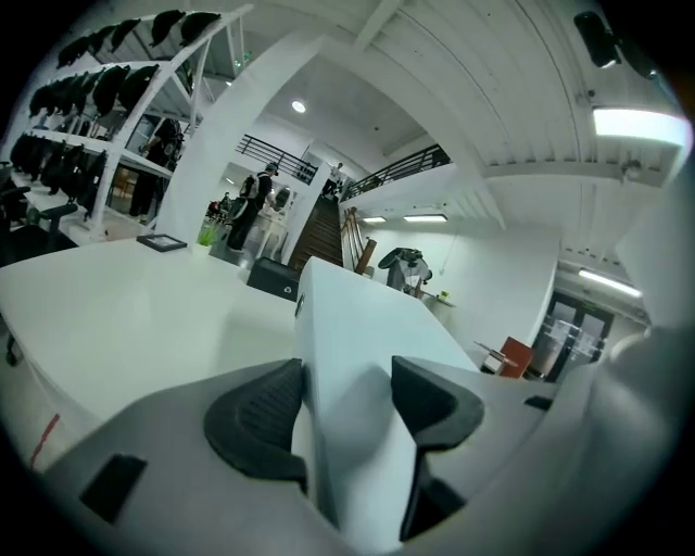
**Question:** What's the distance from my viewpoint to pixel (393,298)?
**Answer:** 20.1 centimetres

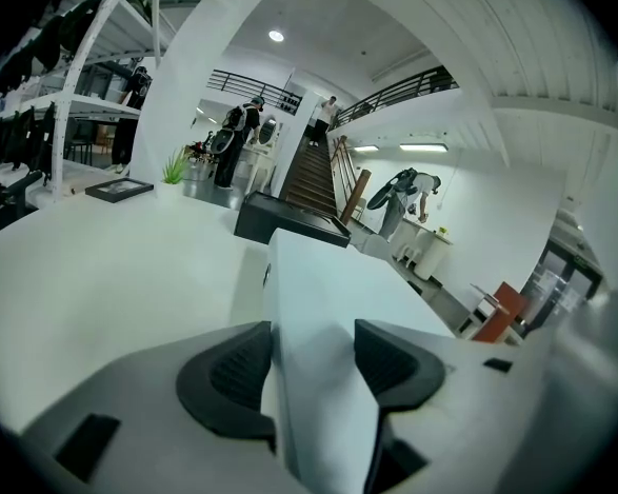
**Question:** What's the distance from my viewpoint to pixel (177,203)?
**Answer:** 32.8 centimetres

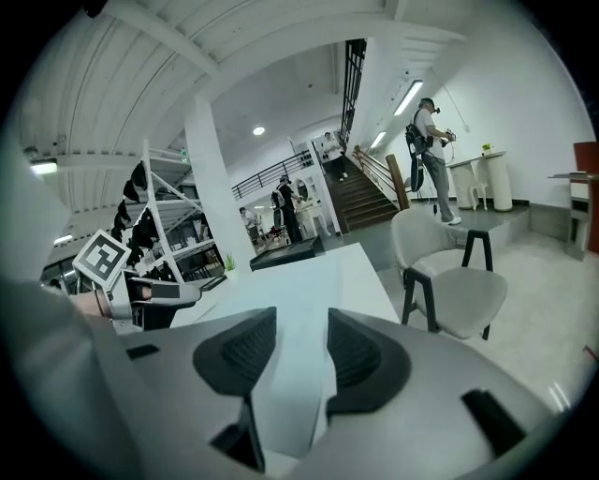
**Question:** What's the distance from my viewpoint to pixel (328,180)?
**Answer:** 282.5 centimetres

